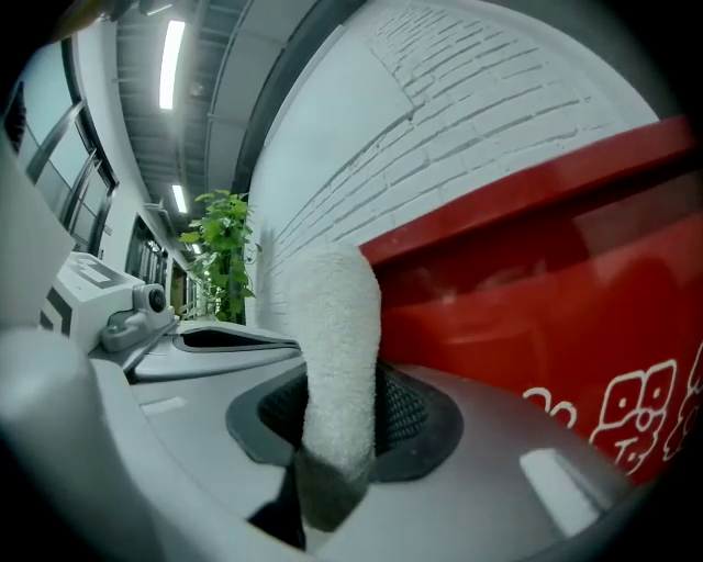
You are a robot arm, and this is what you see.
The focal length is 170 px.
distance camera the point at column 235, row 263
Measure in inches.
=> about 43.0 inches
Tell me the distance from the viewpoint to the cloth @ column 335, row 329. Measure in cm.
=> about 7.8 centimeters
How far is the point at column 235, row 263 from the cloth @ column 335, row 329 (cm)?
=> about 133.1 centimeters
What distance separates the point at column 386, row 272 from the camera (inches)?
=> about 4.6 inches
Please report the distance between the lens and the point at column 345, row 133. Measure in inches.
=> about 20.3 inches
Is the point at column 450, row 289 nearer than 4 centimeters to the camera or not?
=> nope
